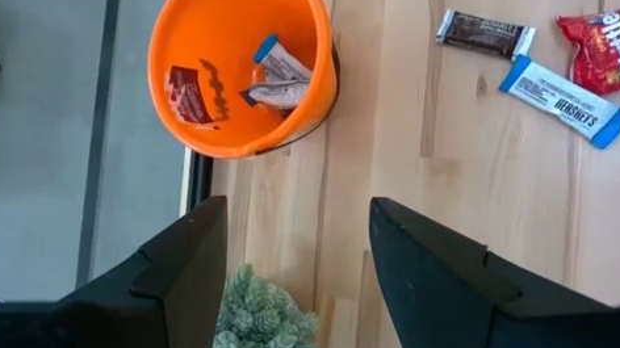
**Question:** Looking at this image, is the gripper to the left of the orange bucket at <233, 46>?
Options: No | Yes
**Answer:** No

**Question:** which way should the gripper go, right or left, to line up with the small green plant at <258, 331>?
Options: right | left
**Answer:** left

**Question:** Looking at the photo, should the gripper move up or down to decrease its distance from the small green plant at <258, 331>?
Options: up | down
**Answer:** down

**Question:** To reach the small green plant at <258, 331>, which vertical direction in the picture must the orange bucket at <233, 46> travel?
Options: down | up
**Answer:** down

